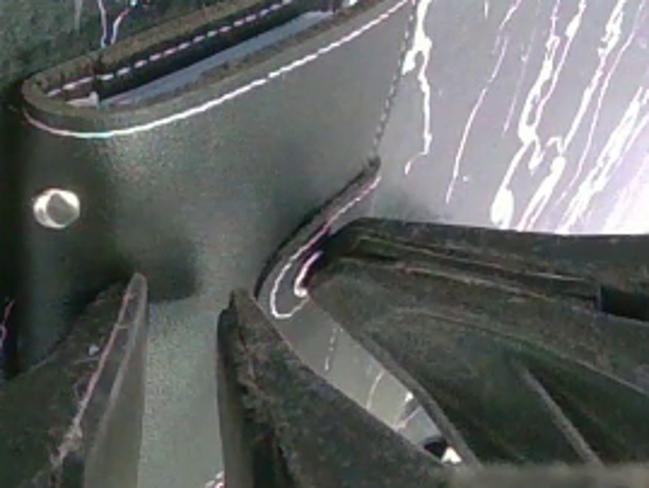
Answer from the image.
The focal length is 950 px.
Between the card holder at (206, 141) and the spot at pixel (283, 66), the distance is 0.7 in.
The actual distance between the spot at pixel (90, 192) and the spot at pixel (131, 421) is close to 1.4 in.
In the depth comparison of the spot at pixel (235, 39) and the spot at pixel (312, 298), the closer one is the spot at pixel (235, 39).
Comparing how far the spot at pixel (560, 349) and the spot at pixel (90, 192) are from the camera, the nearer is the spot at pixel (90, 192).
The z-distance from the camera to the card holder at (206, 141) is 5.2 in.
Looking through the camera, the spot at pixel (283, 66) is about 5.4 in away.
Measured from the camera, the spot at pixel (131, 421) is 5.4 in away.
